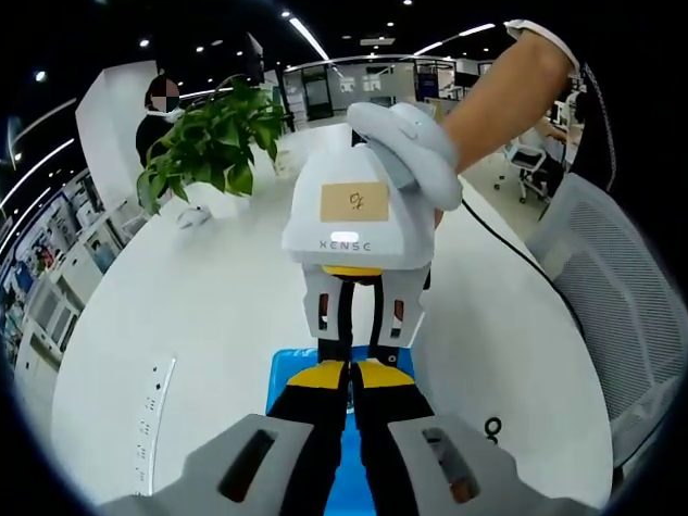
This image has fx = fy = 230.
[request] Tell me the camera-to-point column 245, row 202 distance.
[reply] 22 inches
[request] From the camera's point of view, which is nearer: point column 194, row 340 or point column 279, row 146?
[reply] point column 194, row 340
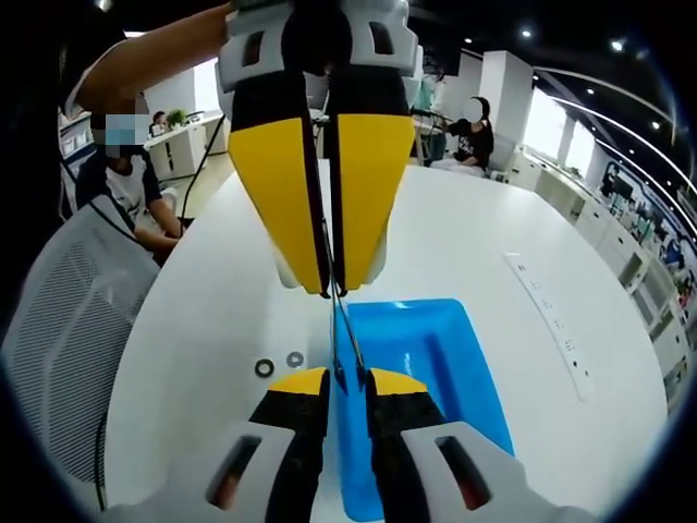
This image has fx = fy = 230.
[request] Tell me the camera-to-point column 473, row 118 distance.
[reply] 57 inches
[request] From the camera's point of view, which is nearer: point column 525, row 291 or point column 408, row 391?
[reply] point column 408, row 391
